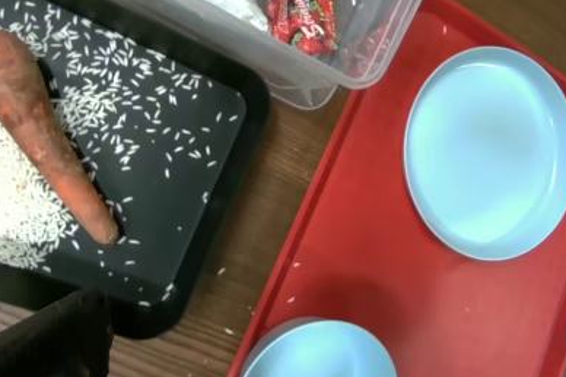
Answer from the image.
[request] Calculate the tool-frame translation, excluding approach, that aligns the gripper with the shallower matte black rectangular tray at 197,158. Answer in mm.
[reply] 105 millimetres left, 87 millimetres down.
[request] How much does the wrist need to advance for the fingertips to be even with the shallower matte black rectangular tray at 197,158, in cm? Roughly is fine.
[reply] About 23 centimetres.
